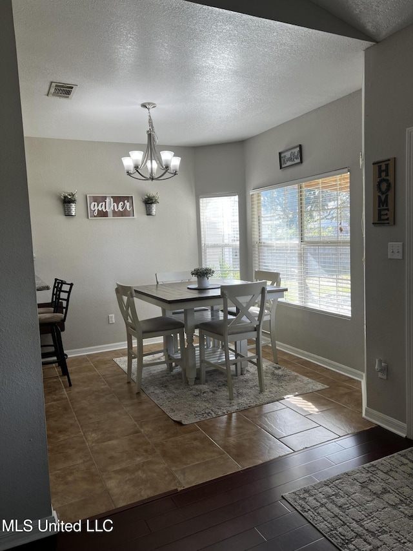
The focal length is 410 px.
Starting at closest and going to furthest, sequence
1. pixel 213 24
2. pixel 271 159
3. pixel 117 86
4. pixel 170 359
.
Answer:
pixel 213 24 < pixel 117 86 < pixel 170 359 < pixel 271 159

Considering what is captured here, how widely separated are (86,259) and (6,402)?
3.20 metres

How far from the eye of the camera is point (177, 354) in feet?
13.7

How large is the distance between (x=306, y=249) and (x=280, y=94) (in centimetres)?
154

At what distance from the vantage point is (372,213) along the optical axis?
2801mm

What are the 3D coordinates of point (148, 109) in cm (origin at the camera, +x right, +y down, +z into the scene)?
(-53, -152, 378)

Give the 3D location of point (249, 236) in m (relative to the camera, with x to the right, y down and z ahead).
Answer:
(0.55, -0.50, 5.25)

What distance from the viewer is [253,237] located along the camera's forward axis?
518 centimetres

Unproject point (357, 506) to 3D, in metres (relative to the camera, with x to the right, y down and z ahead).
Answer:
(0.72, 1.10, 1.98)

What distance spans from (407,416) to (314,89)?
8.58ft

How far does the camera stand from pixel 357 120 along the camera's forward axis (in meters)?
3.54

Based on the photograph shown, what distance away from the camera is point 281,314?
4742mm

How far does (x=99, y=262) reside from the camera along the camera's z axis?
4.96 meters

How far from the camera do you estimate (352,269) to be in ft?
12.2

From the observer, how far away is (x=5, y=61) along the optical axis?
1744mm

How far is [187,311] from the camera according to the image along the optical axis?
11.8 feet

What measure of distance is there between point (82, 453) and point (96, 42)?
2.54 meters

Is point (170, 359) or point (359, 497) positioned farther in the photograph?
point (170, 359)

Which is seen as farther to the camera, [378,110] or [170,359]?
[170,359]

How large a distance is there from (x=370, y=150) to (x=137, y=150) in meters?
3.14

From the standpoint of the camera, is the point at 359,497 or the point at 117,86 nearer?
the point at 359,497

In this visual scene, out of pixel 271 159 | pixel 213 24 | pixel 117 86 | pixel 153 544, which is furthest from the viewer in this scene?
pixel 271 159

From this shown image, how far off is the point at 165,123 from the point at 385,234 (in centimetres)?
260
